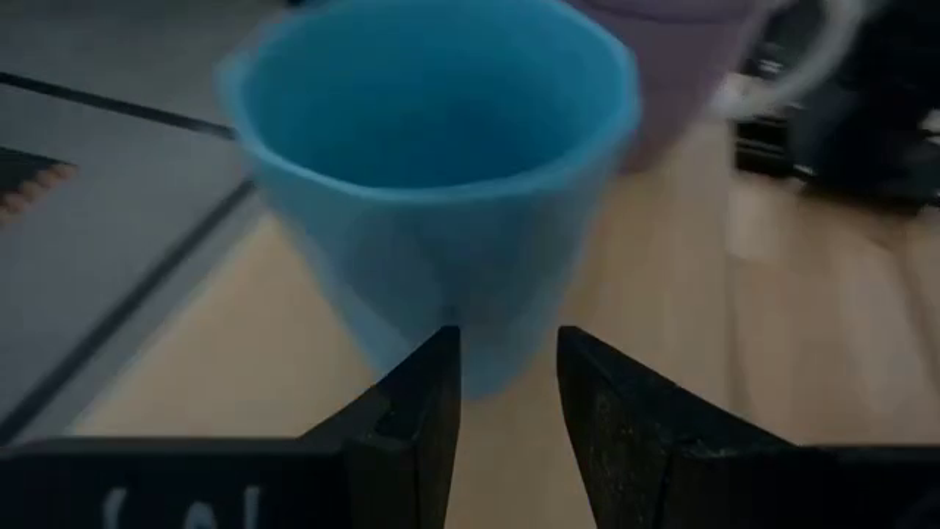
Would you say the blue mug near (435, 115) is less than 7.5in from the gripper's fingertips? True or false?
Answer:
true
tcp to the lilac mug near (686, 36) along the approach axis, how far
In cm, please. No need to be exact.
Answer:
9
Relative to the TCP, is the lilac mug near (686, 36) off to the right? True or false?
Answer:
true
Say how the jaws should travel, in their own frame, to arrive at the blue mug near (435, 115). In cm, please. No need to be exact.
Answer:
left 2, then up 5, then forward 7
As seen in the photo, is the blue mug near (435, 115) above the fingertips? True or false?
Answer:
true
